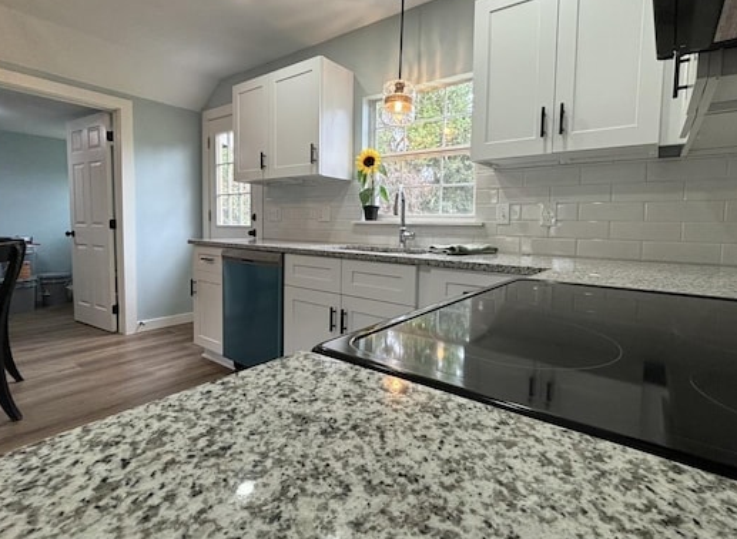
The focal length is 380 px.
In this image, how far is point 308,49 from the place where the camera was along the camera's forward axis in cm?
322

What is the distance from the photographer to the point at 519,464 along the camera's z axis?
1.00 feet

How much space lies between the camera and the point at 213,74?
3.98 meters

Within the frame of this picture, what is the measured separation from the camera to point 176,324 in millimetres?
4335

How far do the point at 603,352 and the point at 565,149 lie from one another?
1402mm

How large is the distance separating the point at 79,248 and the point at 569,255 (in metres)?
4.84

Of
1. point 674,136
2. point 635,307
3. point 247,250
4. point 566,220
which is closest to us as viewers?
point 635,307

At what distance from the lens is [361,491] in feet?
0.92

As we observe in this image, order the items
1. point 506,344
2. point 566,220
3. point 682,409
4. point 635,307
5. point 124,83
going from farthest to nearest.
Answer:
point 124,83, point 566,220, point 635,307, point 506,344, point 682,409

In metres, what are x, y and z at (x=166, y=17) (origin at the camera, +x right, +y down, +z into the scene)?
(-1.55, -1.95, 2.92)

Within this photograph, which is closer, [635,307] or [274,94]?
[635,307]

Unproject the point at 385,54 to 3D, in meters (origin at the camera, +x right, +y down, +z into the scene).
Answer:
(0.13, -1.60, 2.72)

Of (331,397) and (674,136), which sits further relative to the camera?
(674,136)

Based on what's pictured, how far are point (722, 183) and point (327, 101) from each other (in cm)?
234

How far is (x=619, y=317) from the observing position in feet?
2.56

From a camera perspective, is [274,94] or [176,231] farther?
[176,231]

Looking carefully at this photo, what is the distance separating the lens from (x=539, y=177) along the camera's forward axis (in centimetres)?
208

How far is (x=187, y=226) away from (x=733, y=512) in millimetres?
4798

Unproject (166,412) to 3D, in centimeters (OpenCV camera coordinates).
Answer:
(-20, 14, 41)

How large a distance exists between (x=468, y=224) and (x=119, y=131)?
11.7 feet

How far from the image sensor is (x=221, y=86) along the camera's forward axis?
4117 mm

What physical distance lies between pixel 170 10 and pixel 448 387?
138 inches

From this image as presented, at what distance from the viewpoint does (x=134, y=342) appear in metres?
3.72
